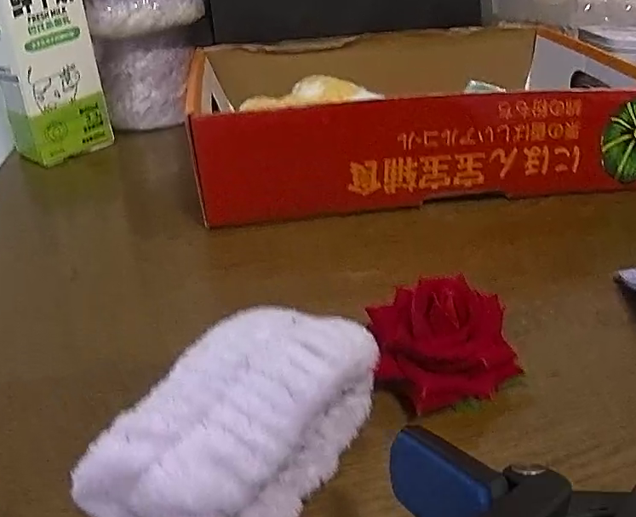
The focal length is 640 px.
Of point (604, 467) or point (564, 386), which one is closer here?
point (604, 467)

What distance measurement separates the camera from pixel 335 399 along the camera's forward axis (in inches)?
7.70

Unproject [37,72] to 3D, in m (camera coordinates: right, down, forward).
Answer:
(-0.226, -0.157, 0.473)

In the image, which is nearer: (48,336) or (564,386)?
(564,386)

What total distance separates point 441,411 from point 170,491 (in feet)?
0.37

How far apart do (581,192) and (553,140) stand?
4.6 centimetres

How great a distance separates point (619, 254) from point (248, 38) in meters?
0.37

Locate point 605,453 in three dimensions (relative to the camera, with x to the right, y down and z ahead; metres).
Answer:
(0.108, 0.068, 0.208)

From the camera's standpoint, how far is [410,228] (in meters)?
0.36

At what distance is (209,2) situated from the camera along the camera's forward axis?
0.53 meters

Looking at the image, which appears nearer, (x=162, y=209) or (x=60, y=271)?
(x=60, y=271)

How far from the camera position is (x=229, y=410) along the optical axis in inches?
7.05

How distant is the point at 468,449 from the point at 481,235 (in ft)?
0.54

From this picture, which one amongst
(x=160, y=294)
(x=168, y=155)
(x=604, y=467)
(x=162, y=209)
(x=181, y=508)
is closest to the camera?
(x=181, y=508)

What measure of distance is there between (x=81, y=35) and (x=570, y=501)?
0.52 metres

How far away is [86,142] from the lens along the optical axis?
0.53m

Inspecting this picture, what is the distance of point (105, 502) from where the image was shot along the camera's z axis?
16.9cm

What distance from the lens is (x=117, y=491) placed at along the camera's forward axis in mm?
166

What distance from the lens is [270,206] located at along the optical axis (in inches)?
14.63

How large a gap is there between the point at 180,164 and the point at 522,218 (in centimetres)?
26.0

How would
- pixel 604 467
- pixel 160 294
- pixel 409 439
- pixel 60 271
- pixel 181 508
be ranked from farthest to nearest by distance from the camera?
pixel 60 271 > pixel 160 294 > pixel 604 467 > pixel 181 508 > pixel 409 439

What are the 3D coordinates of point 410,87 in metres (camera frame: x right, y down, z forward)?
(0.090, -0.158, 0.575)

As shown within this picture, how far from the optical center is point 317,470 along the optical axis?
0.647 ft
